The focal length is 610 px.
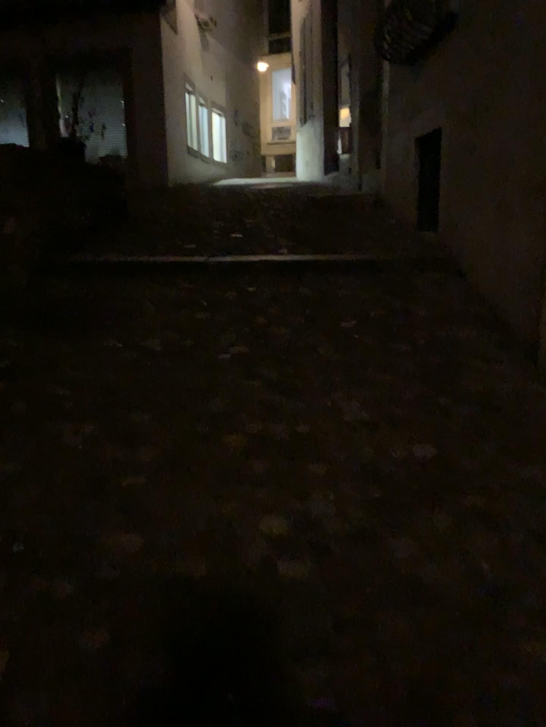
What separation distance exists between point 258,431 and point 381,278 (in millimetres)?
1986

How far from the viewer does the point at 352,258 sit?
4340 mm

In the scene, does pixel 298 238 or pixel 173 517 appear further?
pixel 298 238

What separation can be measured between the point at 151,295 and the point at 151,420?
151cm

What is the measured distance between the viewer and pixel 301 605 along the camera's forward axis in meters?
1.55

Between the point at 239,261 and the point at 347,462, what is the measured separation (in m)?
2.50

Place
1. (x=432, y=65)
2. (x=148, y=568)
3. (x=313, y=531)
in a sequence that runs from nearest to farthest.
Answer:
1. (x=148, y=568)
2. (x=313, y=531)
3. (x=432, y=65)

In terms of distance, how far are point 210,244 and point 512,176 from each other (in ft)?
7.98

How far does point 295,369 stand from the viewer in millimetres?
2770

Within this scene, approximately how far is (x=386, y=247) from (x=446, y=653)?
356 centimetres

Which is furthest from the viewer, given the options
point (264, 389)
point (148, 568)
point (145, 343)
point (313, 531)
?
point (145, 343)

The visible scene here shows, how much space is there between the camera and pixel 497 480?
1980 mm

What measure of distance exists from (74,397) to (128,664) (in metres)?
1.33

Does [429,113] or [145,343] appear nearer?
[145,343]

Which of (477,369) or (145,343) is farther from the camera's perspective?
(145,343)

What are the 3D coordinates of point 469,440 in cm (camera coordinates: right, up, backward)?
(71, -31, -219)

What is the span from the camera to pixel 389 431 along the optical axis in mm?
2281

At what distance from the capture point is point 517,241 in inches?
114

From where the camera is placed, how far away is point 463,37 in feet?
12.4

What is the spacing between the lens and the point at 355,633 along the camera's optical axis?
148cm

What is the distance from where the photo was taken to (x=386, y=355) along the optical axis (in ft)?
9.43

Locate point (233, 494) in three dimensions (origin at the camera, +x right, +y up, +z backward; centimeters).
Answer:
(-12, -45, -195)

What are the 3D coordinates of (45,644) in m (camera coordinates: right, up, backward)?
(-0.53, -0.68, -1.43)
